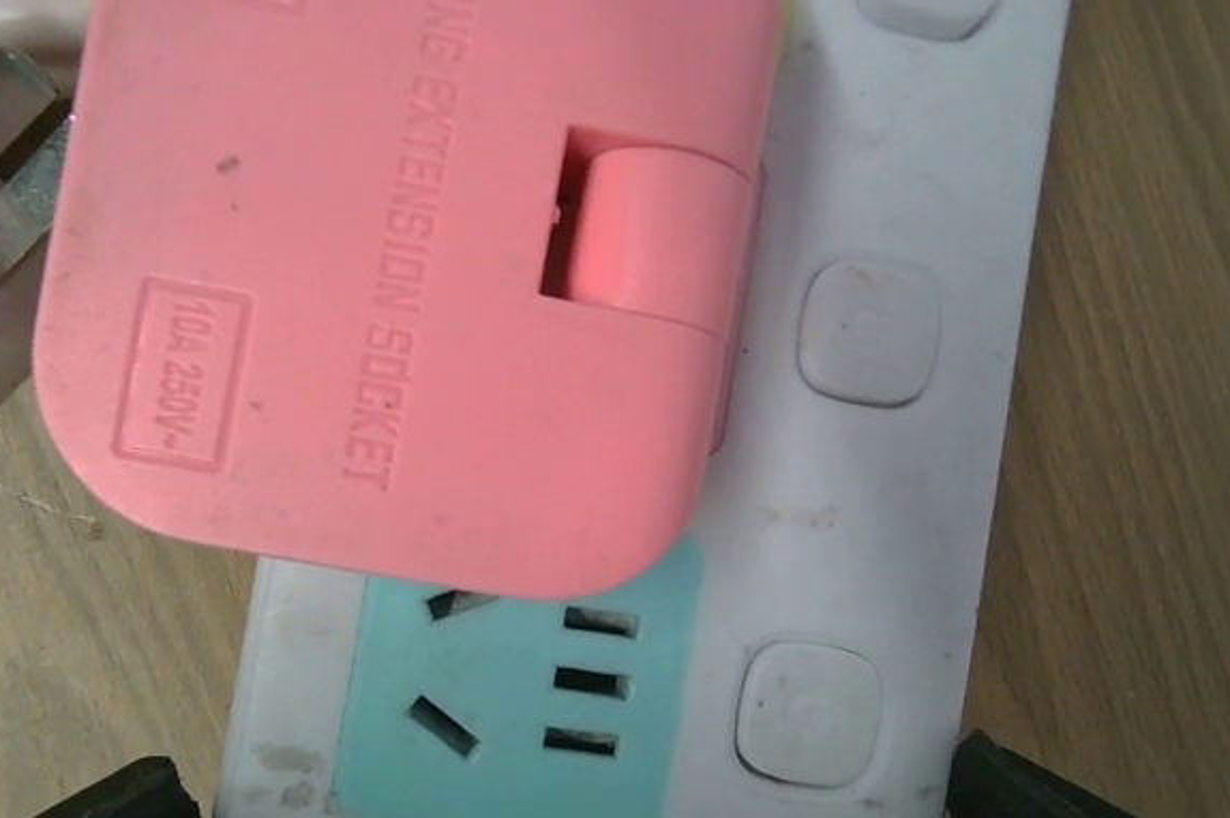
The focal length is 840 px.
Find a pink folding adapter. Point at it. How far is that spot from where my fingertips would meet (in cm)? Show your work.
Where the fingertips would meet: at (575, 801), depth: about 9.6 cm
Pink folding adapter: at (393, 283), depth: about 6.9 cm
Ahead = object depth - fingertip depth = 6.9 - 9.6 = -2.7 cm
Right of the fingertips: about -1.5 cm
Down from the fingertips: about -5.2 cm
Total distance = sqrt(ahead^2 + right^2 + down^2) = sqrt((-2.7)^2 + (-1.5)^2 + (-5.2)^2) = 6.0 cm
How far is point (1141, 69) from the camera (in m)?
0.13
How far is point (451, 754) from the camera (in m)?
0.08
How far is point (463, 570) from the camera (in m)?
0.07
